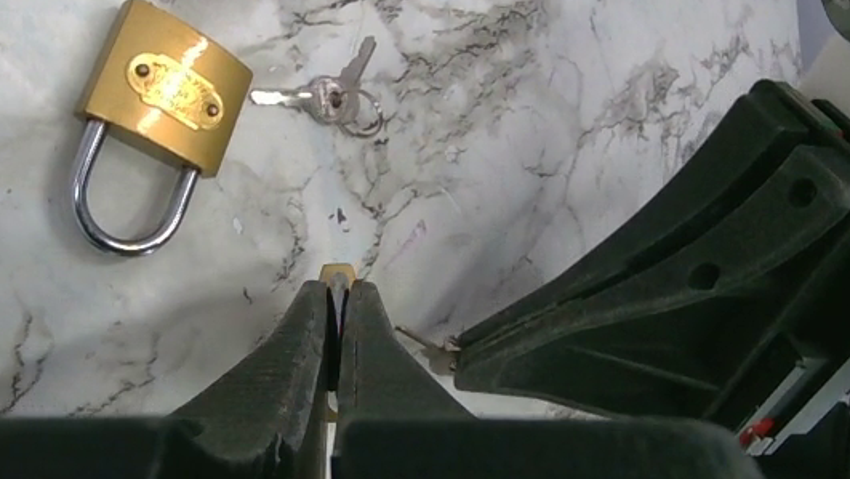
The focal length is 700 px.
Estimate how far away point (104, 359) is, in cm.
16.7
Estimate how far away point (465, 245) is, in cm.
26.9
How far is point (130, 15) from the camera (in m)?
0.162
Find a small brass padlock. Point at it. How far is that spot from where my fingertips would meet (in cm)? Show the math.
Where the fingertips would meet: at (340, 296), depth ≈ 14.9 cm
Small brass padlock: at (167, 87), depth ≈ 16.5 cm
Forward = object depth - fingertip depth = 16.5 - 14.9 = 1.6 cm
Right of the fingertips ≈ -4.2 cm
Down from the fingertips ≈ -4.8 cm
Distance = √(forward² + right² + down²) = √(1.6² + (-4.2)² + (-4.8)²) = 6.6 cm
